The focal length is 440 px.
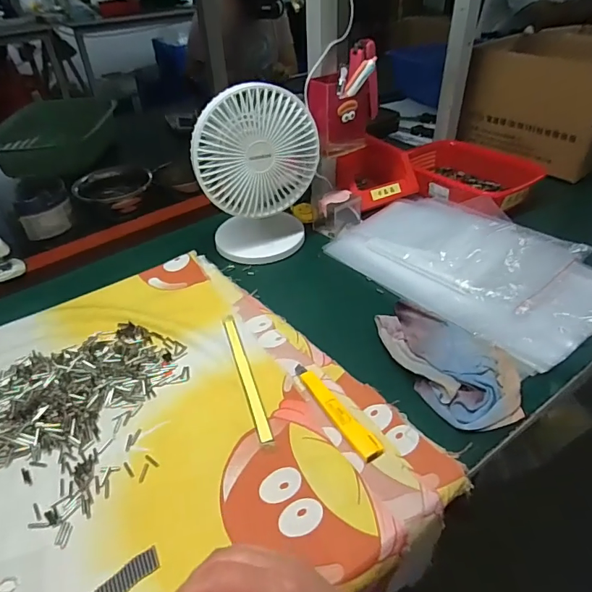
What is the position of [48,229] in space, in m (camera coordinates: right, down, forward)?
(-0.375, -0.100, 0.671)

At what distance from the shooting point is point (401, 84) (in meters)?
1.23

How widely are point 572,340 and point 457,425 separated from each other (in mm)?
180

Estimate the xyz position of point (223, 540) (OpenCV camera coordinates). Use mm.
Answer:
(-57, 193, 351)

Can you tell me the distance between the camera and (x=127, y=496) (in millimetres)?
384

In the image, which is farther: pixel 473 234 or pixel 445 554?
pixel 445 554

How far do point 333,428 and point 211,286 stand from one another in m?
0.27

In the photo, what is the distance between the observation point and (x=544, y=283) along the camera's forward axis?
535 millimetres

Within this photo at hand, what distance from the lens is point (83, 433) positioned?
43.3 centimetres

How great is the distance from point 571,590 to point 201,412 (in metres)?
0.94

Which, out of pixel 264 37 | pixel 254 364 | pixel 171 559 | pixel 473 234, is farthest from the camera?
pixel 264 37

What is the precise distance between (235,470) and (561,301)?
418 mm

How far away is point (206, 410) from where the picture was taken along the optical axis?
1.466 feet

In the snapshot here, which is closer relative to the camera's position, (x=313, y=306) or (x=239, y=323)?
(x=239, y=323)

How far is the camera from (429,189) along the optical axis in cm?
73.9

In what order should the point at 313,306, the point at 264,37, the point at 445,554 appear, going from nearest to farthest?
the point at 313,306, the point at 445,554, the point at 264,37

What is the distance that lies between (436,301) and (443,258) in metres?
0.06

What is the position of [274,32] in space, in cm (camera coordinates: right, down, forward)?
(-7.3, -89.7, 151.1)

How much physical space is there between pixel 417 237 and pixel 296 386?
0.31 m

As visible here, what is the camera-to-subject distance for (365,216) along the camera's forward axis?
0.70 m

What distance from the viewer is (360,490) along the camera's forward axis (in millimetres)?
374

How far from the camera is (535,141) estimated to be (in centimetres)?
80.6

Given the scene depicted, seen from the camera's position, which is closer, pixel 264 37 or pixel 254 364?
pixel 254 364
